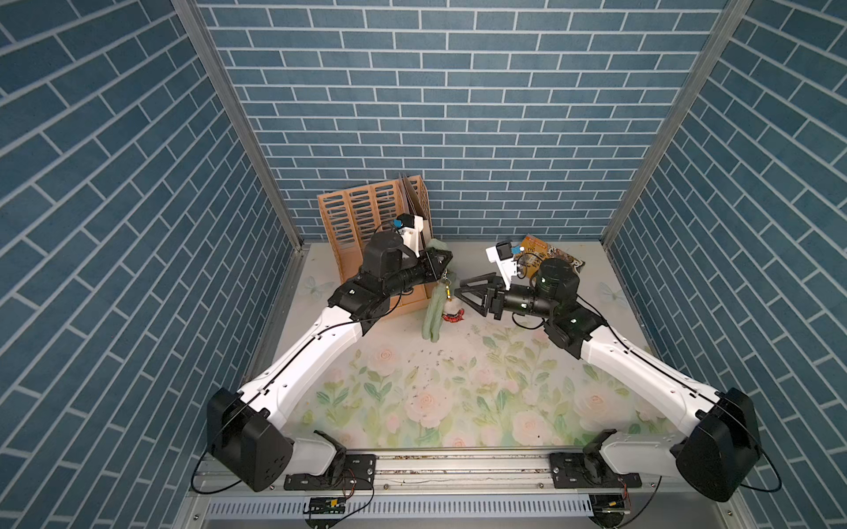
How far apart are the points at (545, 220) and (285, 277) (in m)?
0.98
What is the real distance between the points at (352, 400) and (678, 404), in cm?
71.6
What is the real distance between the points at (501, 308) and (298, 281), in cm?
78.4
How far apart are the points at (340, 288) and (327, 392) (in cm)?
44.7
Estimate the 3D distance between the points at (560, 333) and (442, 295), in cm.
27.6
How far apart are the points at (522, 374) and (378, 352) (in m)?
0.41
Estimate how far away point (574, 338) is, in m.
0.57
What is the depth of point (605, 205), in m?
1.15
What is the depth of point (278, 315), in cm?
104.9
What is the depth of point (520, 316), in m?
0.66
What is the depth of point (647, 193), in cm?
104.0
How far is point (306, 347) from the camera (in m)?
0.47
